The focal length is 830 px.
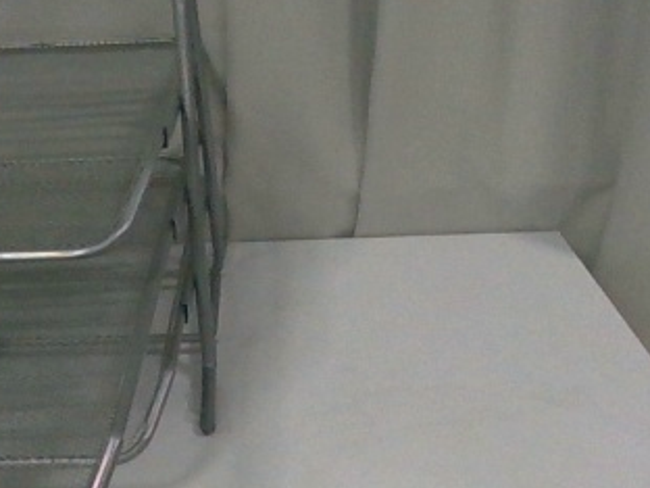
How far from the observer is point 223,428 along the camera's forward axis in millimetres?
508

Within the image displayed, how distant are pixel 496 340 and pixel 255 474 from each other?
0.225 m

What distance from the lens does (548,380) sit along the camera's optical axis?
0.568m

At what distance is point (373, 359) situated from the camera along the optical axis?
58.2 centimetres

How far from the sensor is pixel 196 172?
499 millimetres

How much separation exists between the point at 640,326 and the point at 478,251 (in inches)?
5.98

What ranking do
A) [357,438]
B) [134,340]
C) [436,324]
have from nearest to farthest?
[134,340] → [357,438] → [436,324]

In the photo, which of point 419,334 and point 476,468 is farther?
point 419,334

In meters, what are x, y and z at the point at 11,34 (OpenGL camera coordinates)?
(-0.238, 0.158, -0.628)

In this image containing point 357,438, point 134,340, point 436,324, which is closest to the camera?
point 134,340

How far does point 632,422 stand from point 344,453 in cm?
18.7

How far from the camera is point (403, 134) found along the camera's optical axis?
2.283 ft

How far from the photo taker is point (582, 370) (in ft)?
1.906

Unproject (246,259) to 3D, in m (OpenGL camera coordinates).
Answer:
(-0.067, -0.014, -0.704)

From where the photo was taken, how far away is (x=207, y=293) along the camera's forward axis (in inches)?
20.63

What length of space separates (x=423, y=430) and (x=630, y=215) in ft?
0.993

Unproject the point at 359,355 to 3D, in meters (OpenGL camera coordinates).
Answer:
(0.024, -0.080, -0.587)

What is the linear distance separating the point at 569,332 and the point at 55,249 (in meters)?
0.407

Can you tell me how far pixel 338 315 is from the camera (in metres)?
0.632

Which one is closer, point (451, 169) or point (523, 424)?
point (523, 424)

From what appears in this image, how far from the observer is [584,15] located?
0.673 meters

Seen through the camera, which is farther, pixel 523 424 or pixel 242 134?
pixel 242 134

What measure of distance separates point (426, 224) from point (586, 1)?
0.216 metres
